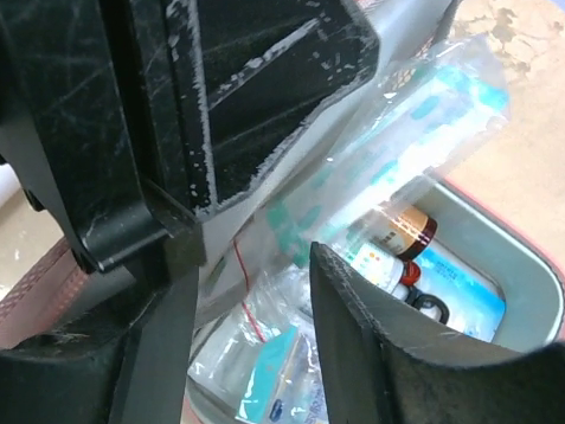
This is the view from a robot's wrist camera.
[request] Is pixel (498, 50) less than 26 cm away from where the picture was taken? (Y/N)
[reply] N
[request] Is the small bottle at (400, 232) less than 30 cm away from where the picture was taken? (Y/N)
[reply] N
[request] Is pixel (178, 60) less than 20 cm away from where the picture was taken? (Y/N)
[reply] Y
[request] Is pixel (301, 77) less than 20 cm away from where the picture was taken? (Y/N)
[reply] Y
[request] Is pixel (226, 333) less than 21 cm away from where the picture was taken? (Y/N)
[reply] N
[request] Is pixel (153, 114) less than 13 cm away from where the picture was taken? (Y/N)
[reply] Y
